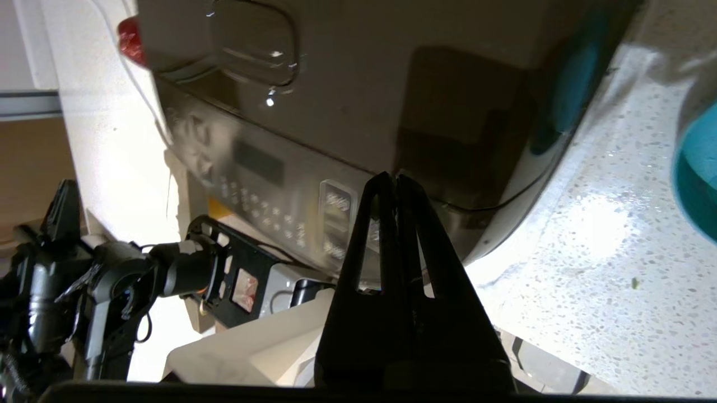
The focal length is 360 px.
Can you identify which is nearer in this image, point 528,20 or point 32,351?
point 528,20

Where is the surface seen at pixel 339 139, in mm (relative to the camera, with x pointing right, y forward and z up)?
(-8, 145, 26)

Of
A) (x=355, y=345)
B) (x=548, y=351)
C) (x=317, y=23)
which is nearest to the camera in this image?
(x=355, y=345)

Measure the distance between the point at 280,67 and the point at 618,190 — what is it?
0.262 metres

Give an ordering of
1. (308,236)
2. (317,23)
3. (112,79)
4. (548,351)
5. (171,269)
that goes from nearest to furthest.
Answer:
(317,23), (308,236), (548,351), (171,269), (112,79)

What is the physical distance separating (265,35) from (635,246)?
11.67 inches

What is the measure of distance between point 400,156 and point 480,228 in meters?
0.040

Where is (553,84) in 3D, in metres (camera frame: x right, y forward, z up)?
(0.057, 0.106, 0.035)

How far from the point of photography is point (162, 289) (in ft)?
1.728

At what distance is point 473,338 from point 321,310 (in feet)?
1.239

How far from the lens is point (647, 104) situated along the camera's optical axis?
0.810ft

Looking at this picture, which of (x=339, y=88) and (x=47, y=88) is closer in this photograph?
(x=339, y=88)

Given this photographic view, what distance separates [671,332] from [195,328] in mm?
774

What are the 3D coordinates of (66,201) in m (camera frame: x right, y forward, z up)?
(-0.336, 0.414, 0.003)

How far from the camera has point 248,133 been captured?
0.184 metres

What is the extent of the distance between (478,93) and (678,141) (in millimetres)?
224

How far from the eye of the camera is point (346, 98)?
13.5 centimetres

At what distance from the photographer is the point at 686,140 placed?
23.1 cm

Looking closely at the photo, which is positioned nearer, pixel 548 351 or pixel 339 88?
pixel 339 88

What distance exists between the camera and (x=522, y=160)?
0.119 metres

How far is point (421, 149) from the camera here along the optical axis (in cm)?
12.4

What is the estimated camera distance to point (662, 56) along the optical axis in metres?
0.235

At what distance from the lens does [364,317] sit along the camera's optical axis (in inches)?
3.04
